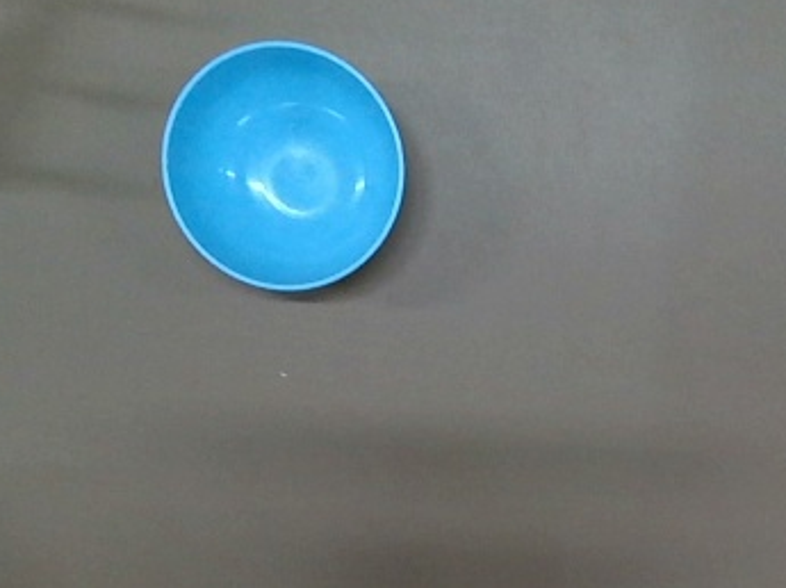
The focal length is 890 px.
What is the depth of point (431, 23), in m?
0.53
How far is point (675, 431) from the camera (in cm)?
57.7
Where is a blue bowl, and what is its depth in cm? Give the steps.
Position in the image: (279, 147)
Edge pixels: (194, 76), (373, 255)
Apparent size = sqrt((373 - 194)^2 + (255 - 76)^2) = 253 px
Physical size: about 13.6 cm
Distance from the camera = focal length * physical size / apparent size = 890 * 13.6 / 253 = 47.8 cm
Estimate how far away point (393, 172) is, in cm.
51.2
